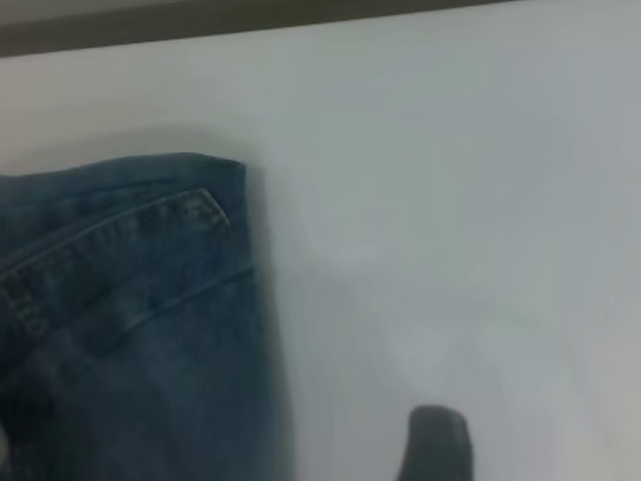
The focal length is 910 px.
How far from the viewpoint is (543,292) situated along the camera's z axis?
0.411 metres

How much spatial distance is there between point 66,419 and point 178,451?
0.070m

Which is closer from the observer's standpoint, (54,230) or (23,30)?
(54,230)

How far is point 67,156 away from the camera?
548 mm

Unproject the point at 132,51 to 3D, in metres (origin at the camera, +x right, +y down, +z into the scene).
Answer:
(-0.111, -0.112, 0.542)

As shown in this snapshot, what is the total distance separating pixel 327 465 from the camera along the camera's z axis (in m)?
0.443

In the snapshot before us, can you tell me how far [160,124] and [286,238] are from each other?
0.109m

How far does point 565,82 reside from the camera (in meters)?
0.423

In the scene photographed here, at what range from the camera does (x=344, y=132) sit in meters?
0.470

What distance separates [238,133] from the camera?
499 millimetres

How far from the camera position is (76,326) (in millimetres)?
487

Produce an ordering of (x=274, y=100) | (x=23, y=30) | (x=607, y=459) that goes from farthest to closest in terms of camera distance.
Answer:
(x=23, y=30) → (x=274, y=100) → (x=607, y=459)

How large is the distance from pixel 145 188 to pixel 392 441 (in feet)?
0.613

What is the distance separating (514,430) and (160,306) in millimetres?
188

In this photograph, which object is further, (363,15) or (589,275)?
(363,15)

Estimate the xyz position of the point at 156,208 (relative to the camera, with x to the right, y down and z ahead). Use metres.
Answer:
(-0.086, -0.017, 0.483)

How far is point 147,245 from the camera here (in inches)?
18.91

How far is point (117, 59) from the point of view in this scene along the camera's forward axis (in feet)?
1.791

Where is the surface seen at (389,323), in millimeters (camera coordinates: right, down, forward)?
(33, 40, 442)

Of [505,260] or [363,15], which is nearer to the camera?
[505,260]

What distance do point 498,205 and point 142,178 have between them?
19.3 cm

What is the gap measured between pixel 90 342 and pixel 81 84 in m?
0.165

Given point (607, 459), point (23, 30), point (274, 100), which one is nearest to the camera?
point (607, 459)
